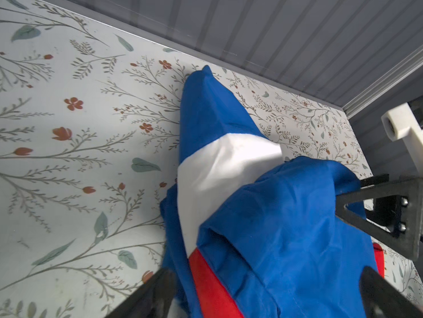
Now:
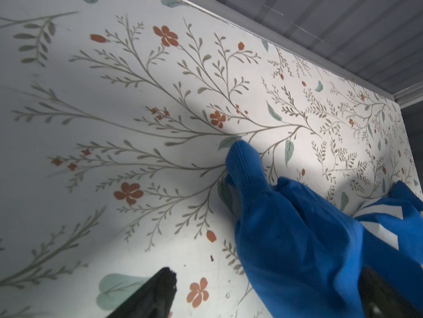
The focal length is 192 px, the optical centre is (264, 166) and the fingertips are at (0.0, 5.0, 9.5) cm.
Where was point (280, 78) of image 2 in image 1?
[235, 87]
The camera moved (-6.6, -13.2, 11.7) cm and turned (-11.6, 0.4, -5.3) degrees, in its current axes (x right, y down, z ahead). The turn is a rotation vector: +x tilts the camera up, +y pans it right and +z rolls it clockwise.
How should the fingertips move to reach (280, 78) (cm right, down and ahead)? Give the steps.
Same point in image 1: (235, 87)
Lens distortion: small, but non-square pixels can throw off triangulation
Depth ≈ 24.5 cm
Right of the camera ≈ 2.1 cm
Down from the camera ≈ -10.6 cm
Offset = (right, down, depth) - fingertips = (2.1, -10.6, 24.5) - (0.0, 5.0, 9.5) = (2.1, -15.6, 15.0) cm
Is that point where the fingertips would close? no
